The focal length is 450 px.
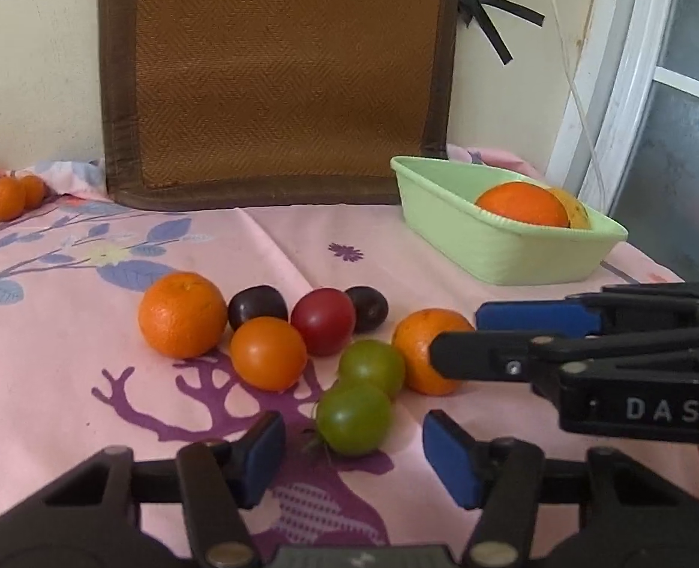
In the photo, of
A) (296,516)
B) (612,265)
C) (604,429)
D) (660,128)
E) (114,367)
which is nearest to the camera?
(604,429)

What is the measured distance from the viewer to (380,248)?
32.3 centimetres

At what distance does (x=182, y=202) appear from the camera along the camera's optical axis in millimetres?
355

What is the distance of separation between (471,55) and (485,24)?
48mm

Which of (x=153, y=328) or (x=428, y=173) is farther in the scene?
(x=428, y=173)

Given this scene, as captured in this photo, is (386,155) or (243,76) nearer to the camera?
(243,76)

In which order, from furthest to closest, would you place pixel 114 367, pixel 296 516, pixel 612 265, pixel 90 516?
pixel 612 265
pixel 114 367
pixel 296 516
pixel 90 516

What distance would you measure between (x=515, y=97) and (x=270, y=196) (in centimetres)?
39.8

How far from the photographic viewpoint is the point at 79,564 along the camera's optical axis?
48mm

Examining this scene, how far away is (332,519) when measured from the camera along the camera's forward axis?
13.2 centimetres

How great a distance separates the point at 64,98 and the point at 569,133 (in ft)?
2.23

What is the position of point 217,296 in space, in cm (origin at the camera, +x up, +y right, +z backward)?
(-0.5, -5.8, -19.1)

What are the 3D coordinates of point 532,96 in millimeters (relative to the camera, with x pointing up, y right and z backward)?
(280, 266, -578)

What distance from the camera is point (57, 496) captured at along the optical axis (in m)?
0.07

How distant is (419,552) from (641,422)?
0.241 feet

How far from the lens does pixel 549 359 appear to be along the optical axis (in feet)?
0.41

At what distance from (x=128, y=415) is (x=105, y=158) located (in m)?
0.32

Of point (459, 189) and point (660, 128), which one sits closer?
point (459, 189)

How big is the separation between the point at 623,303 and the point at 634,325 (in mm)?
11

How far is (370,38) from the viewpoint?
422 mm

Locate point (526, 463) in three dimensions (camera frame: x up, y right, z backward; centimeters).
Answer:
(-3.8, 3.8, -8.4)

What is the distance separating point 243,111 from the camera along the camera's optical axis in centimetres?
41.2

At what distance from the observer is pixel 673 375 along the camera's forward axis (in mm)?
89
